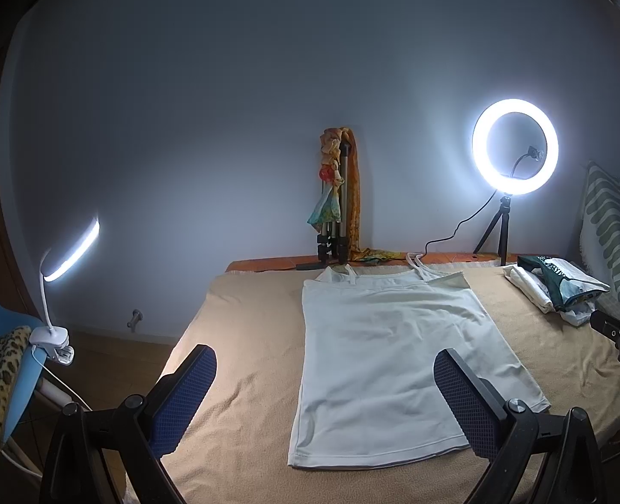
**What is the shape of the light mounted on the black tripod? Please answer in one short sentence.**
The light is shaped like a ring.

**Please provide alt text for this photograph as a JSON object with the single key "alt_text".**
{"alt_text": "A white garment laid out on a tan blanket between two gripper jaws, with two lit lamps against a plain wall."}

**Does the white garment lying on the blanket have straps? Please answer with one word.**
Yes

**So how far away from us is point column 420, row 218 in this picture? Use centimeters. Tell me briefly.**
Somewhere near 66.7 cm.

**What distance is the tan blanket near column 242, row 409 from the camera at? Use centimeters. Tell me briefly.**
It's about 29.4 cm away.

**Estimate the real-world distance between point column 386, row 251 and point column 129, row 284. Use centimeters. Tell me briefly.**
About 88.2 cm.

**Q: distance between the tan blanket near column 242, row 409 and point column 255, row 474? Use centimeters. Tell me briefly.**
Somewhere around 9.7 cm.

